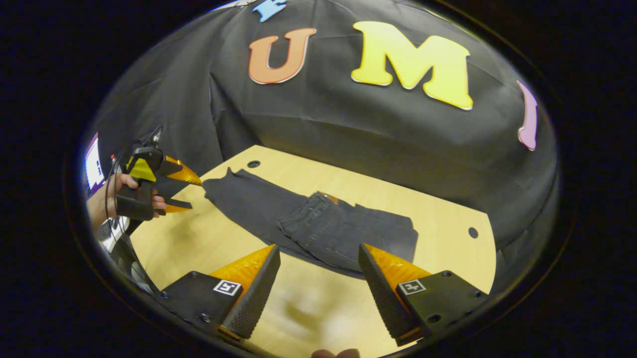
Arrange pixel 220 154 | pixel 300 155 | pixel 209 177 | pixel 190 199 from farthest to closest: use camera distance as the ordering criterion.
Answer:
1. pixel 220 154
2. pixel 300 155
3. pixel 209 177
4. pixel 190 199

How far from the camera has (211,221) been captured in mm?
364

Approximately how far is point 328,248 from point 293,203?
0.595ft

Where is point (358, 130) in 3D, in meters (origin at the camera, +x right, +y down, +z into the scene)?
(0.131, -0.200, 0.501)

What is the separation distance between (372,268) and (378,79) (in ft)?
1.71

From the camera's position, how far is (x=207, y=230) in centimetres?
33.6

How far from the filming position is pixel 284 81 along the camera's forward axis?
49.0 centimetres

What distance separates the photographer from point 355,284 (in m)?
0.26

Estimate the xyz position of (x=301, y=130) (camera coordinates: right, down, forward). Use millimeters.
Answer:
(-70, -239, 605)

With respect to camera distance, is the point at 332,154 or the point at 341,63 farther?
the point at 332,154

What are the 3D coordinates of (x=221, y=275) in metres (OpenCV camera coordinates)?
(-0.068, 0.074, 0.078)

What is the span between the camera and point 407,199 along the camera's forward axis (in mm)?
489

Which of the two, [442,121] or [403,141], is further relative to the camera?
[403,141]

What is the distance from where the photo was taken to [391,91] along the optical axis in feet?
1.21

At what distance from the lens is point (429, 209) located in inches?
17.57

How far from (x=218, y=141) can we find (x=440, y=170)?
3.577ft

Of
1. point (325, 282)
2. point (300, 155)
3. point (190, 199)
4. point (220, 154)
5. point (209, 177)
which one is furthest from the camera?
point (220, 154)

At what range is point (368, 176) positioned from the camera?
1.958 ft

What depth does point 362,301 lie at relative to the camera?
226 mm

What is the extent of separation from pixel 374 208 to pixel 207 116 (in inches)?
37.98

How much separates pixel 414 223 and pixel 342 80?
1.805 ft

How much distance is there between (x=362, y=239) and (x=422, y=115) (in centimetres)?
42.8

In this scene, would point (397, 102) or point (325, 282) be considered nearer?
point (325, 282)
